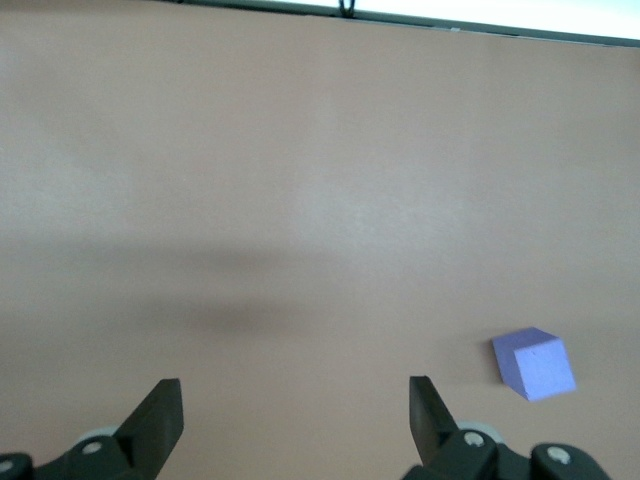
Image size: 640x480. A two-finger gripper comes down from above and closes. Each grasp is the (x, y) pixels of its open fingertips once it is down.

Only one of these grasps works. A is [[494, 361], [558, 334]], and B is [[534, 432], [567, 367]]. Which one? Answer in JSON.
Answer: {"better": "A", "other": "slips"}

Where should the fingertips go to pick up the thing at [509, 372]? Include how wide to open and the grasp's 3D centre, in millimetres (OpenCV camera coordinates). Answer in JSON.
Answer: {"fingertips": [[509, 391], [549, 329]], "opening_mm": 90, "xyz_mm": [252, 145, 467]}

